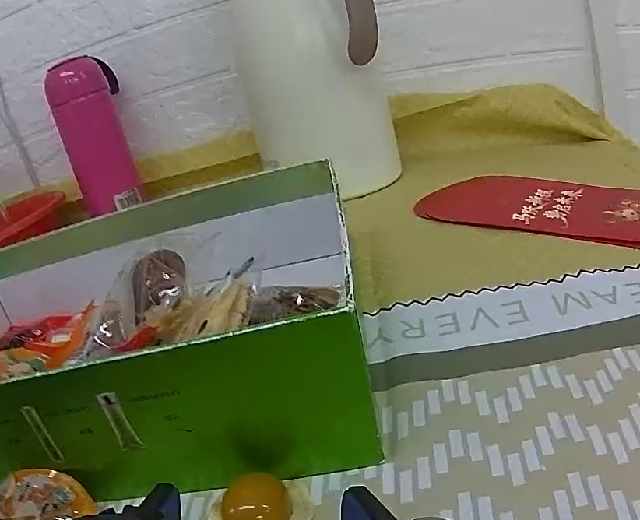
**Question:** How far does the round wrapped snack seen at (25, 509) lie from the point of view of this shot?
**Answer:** 19.2 centimetres

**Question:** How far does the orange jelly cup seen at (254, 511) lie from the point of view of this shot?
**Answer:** 18.1 centimetres

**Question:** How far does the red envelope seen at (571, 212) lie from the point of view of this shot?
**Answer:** 38.2 centimetres

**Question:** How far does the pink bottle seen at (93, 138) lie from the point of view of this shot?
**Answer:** 53.4 centimetres

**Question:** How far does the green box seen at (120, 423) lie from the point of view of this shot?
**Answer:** 19.7 centimetres

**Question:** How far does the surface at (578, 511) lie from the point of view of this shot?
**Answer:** 16.6 centimetres

